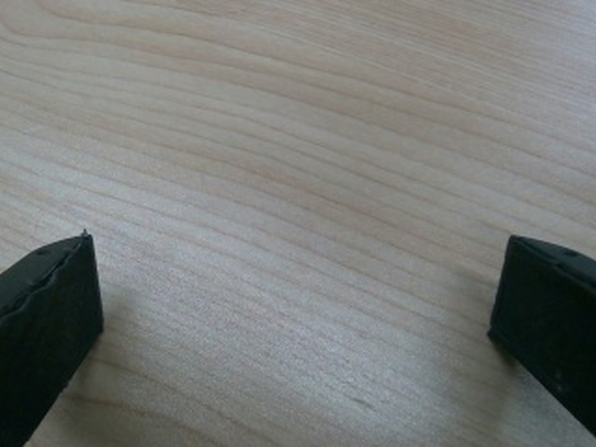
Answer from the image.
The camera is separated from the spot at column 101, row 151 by 0.11 meters.
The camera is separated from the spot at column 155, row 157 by 0.11 meters.
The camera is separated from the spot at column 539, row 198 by 0.12 meters.
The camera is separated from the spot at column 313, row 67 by 0.13 meters.
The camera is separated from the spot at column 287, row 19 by 0.15 meters.
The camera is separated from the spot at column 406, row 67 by 0.14 meters.
